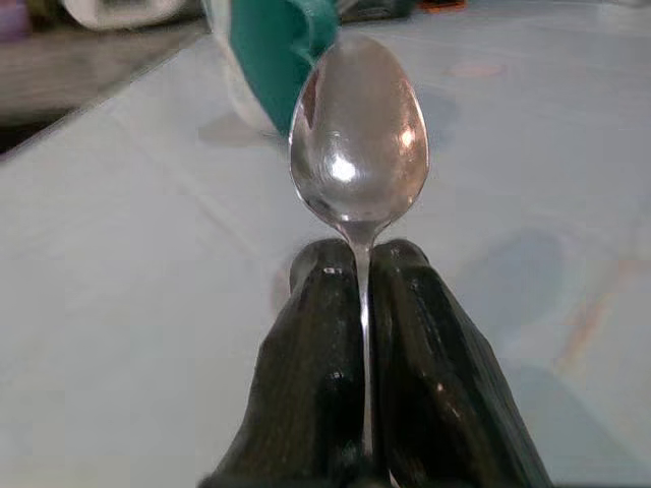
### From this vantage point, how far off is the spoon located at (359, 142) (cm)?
Measured from the camera, the spoon located at (359, 142) is 11.5 cm away.

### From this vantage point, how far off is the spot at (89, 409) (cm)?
Measured from the camera, the spot at (89, 409) is 12.3 cm away.

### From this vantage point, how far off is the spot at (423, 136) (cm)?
Measured from the camera, the spot at (423, 136) is 11.8 cm away.

